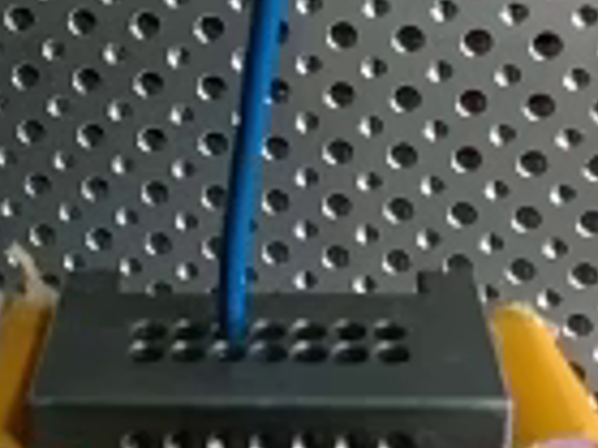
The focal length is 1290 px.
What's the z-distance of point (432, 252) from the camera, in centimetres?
42.5 centimetres
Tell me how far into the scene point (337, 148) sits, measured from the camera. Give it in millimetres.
412 millimetres
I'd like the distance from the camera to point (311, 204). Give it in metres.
0.420 metres
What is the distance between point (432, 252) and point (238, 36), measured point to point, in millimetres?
97 millimetres
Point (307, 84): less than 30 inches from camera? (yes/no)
yes
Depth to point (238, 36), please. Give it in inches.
15.4 inches
